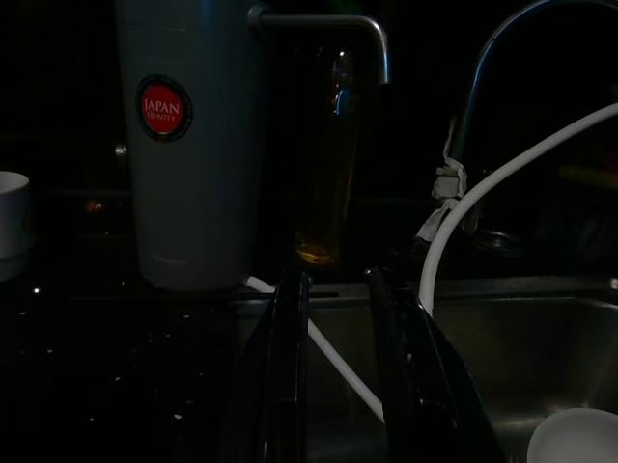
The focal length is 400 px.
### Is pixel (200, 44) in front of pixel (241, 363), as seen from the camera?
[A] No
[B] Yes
[A]

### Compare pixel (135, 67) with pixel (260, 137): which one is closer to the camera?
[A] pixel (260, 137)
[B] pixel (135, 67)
[B]

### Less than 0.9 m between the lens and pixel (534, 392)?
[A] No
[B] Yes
[B]

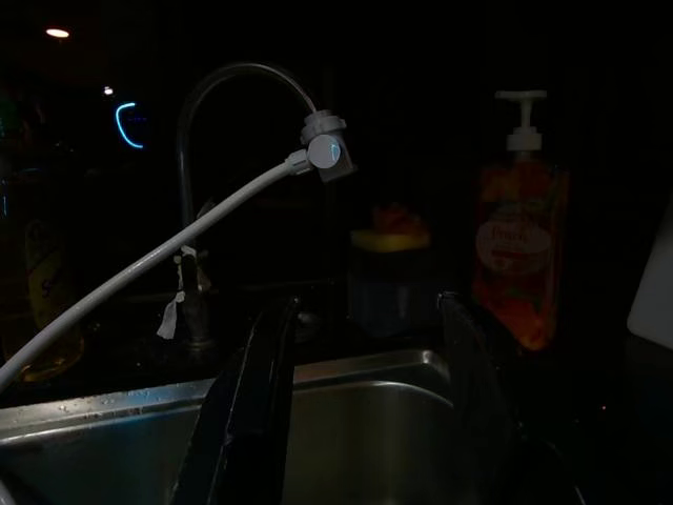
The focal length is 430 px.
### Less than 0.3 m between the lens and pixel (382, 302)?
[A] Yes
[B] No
[B]

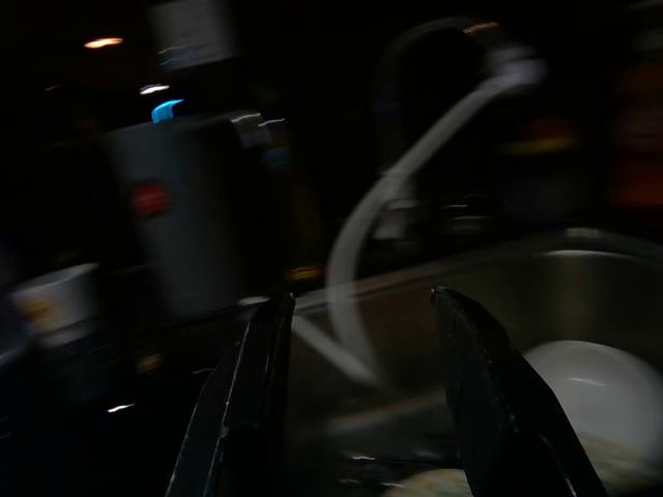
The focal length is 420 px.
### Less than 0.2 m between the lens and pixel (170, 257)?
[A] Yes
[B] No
[B]

